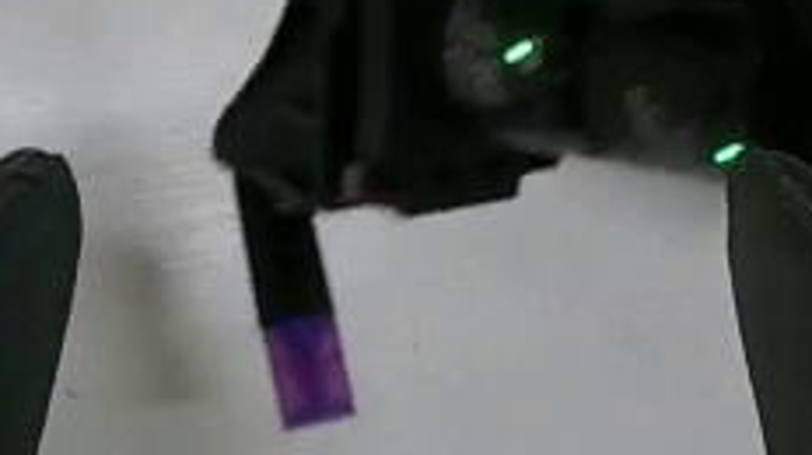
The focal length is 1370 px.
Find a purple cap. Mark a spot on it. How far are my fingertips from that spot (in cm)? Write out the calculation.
Where the fingertips would meet: pixel (397, 176), depth ~ 14.9 cm
Purple cap: pixel (306, 348), depth ~ 41.9 cm
Forward = object depth - fingertip depth = 41.9 - 14.9 = 27.0 cm
Right of the fingertips ~ -3.9 cm
Down from the fingertips ~ 8.2 cm
Total distance = sqrt(forward**2 + right**2 + down**2) = sqrt(27.0**2 + (-3.9)**2 + 8.2**2) = 28.5 cm
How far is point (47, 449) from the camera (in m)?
0.436
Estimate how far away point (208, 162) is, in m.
0.513
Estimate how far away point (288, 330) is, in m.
0.420
